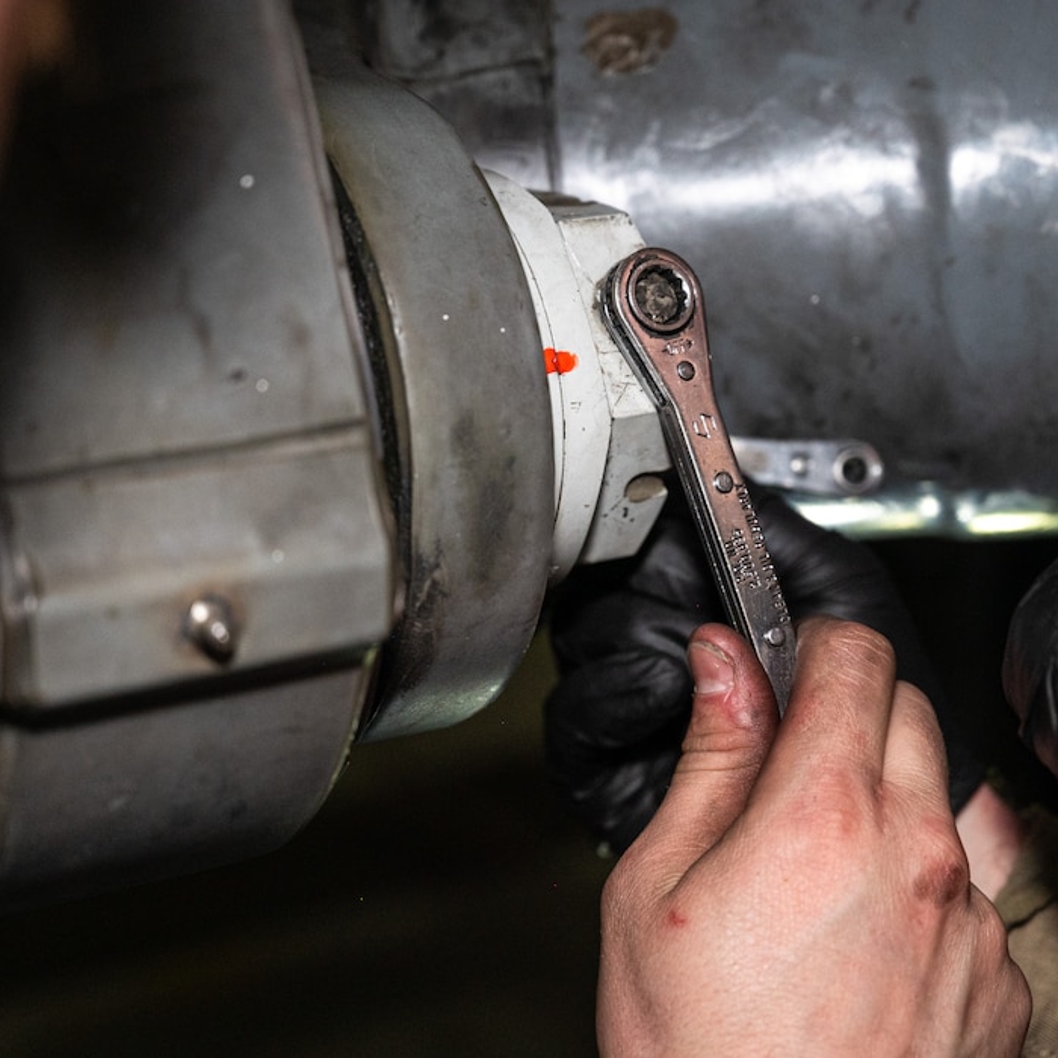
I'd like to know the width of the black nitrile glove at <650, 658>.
10.0 cm
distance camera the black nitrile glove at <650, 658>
51.8 cm
